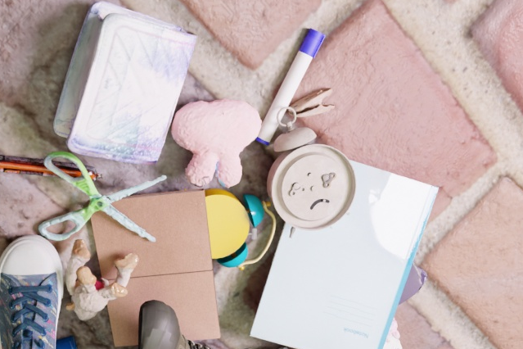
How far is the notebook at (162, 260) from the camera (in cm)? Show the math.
Edges: (170, 192), (191, 340)
Actual span across the view ≈ 18.9 cm
Apparent span = √((191 - 170)² + (340 - 192)²) = 149 px
Focal length ≈ 750 px
Distance = focal length × actual span / apparent span = 750 × 18.9 / 149 = 95.1 cm
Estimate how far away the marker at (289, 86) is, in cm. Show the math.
Edges: (317, 30), (262, 144)
Actual span across the view ≈ 15.0 cm
Apparent span = √((317 - 262)² + (144 - 30)²) = 127 px
Distance = focal length × actual span / apparent span = 750 × 15.0 / 127 = 88.6 cm
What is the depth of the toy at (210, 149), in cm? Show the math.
Edges: (170, 127), (261, 127)
Actual span across the view ≈ 10.6 cm
Apparent span = 261 - 170 = 91 px
Distance = focal length × actual span / apparent span = 750 × 10.6 / 91 = 87.4 cm
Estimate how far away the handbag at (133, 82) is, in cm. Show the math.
Edges: (145, 15), (99, 158)
Actual span across the view ≈ 16.6 cm
Apparent span = √((145 - 99)² + (158 - 15)²) = 150 px
Distance = focal length × actual span / apparent span = 750 × 16.6 / 150 = 83.0 cm
